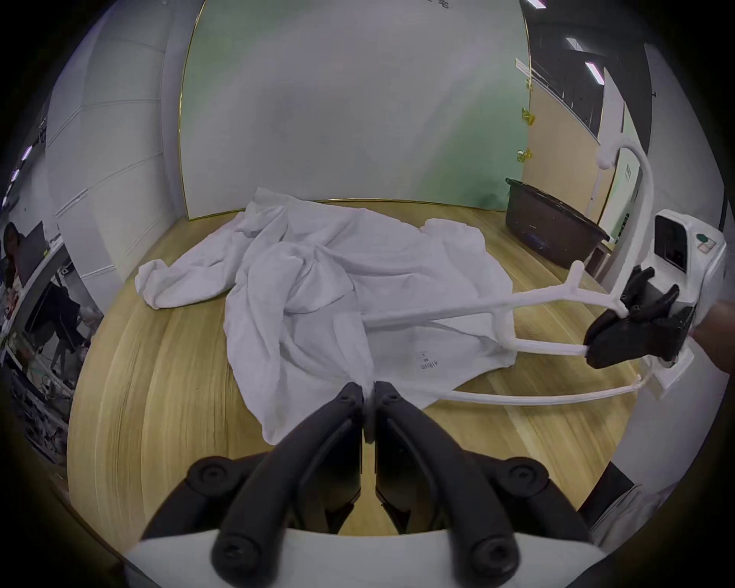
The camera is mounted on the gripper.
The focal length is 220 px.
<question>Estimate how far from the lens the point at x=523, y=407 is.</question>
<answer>0.162 metres</answer>
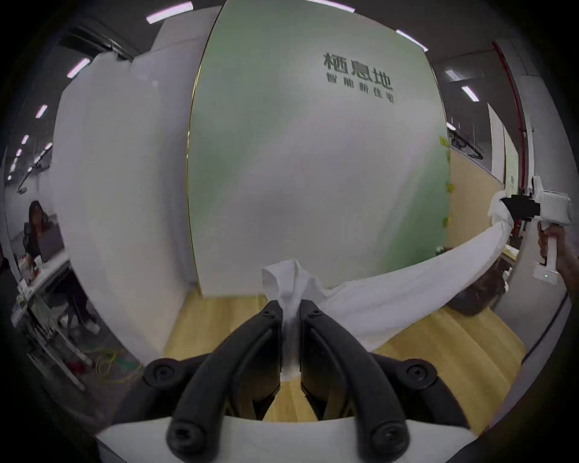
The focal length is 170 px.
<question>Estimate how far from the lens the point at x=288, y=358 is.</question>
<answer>0.088 metres</answer>
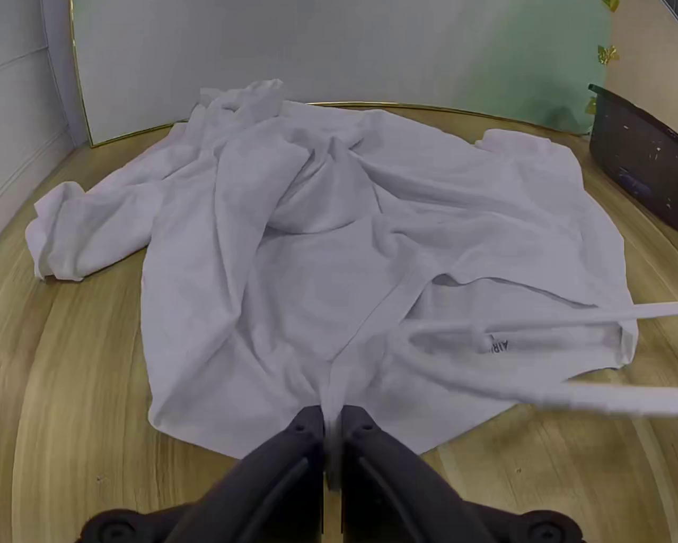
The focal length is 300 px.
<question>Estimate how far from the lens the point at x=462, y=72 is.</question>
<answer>0.479 metres</answer>
